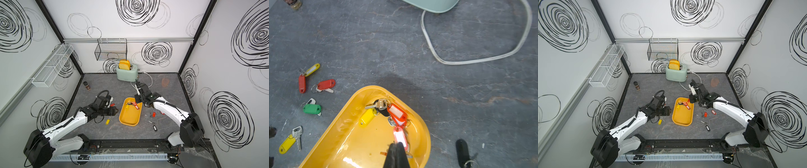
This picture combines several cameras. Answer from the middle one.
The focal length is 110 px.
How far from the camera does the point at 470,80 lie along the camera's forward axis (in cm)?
26.7

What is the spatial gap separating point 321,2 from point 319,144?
0.43 meters

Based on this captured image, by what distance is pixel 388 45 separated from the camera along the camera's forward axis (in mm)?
305

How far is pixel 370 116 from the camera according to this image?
252 millimetres

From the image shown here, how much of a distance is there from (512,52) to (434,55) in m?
0.17

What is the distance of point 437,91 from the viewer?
0.871 feet

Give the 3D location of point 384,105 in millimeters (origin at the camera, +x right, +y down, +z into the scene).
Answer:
(-45, 45, 256)

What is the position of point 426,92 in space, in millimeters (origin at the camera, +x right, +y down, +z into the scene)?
(54, 18, 267)

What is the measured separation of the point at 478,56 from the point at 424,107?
17.2 cm

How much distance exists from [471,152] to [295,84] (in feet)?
1.51

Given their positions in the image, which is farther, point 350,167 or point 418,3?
point 418,3

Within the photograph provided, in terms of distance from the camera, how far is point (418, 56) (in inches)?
11.46

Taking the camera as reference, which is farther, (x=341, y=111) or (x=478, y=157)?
(x=478, y=157)

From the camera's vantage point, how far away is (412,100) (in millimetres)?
264

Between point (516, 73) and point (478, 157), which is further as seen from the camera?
point (516, 73)

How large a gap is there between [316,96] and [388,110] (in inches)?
7.93

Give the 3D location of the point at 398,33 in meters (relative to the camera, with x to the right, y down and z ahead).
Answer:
(-0.016, -0.134, 0.312)

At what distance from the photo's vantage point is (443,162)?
23.0 cm

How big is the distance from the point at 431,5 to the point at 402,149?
31.7 centimetres

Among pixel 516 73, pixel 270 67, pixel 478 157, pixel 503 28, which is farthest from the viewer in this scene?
pixel 270 67

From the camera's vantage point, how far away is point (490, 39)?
0.29 meters

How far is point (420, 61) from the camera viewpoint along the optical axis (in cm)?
28.6

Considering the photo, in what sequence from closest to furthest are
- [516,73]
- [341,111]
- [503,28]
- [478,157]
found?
[341,111] → [478,157] → [516,73] → [503,28]
